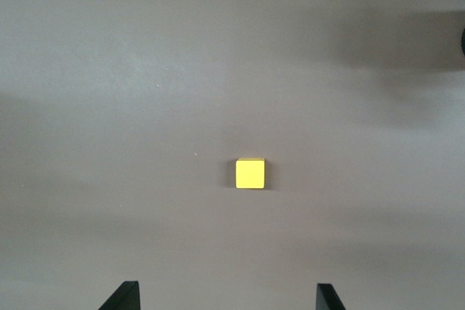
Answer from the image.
Query: Does the yellow block at (250, 172) lie left or right of the jaws?
Result: right
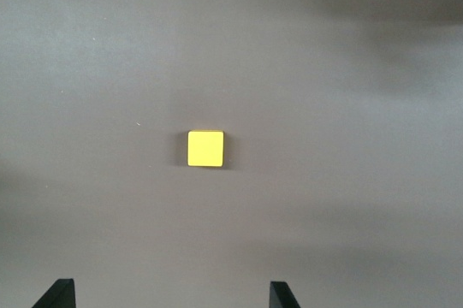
Query: Does the yellow block at (205, 147) lie left or right of the jaws?
Result: right
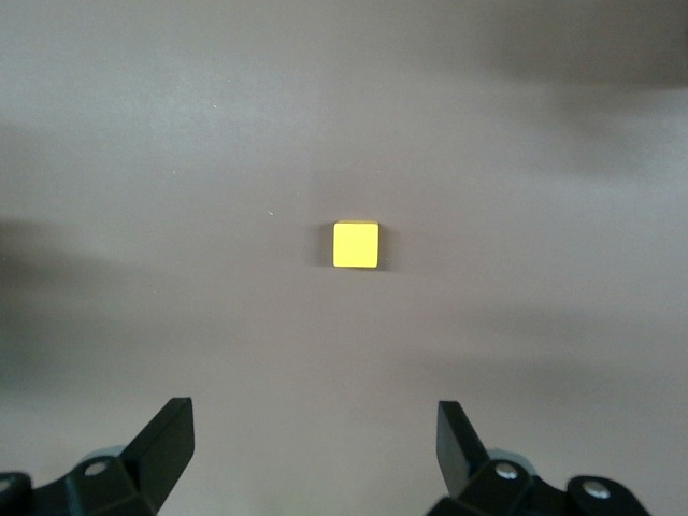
Query: Does the block at (357, 245) lie left or right of the jaws?
Result: right
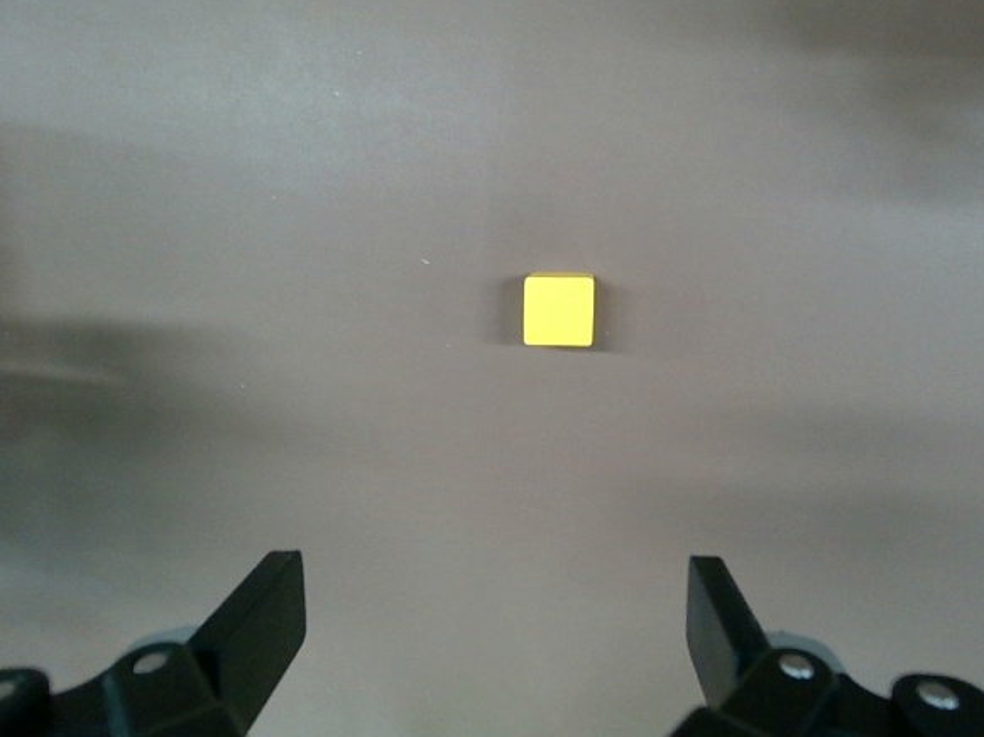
Query: Does the block at (557, 313) lie left or right of the jaws?
Result: right
